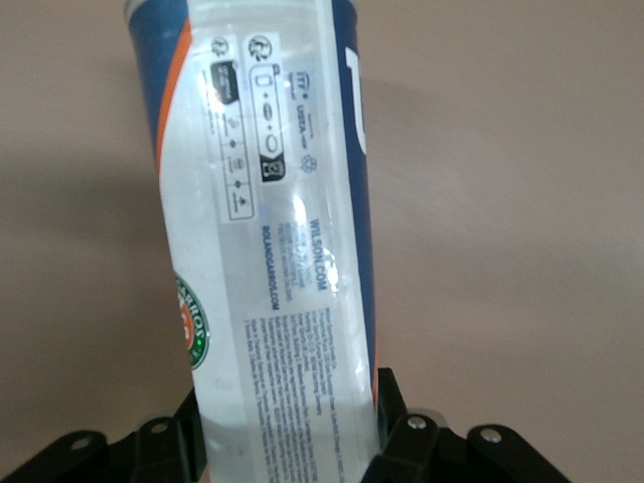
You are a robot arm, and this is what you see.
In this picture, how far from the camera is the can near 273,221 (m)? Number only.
0.103
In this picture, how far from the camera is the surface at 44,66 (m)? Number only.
0.172
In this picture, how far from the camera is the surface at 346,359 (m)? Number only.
0.113
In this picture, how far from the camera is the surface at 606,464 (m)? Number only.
0.238
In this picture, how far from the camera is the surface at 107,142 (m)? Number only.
0.179
